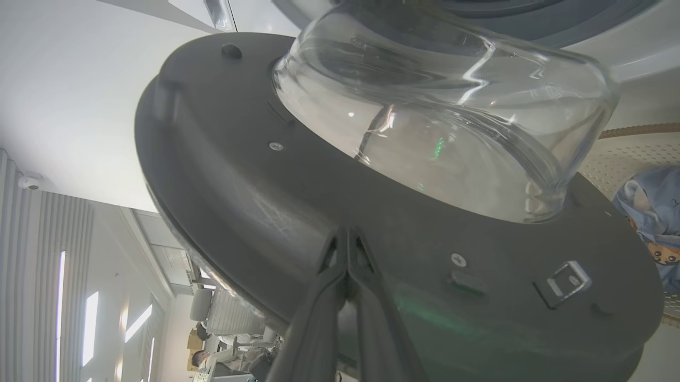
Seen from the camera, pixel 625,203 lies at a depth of 15.6 inches.
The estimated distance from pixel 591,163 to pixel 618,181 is 2.2 inches.
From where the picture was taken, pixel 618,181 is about 16.2 inches away.
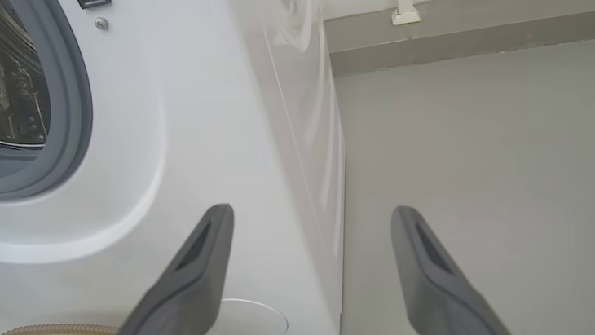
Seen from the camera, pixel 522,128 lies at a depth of 28.7 inches.
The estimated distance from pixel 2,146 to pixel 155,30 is 12.1 inches.
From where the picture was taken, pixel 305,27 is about 18.3 inches away.
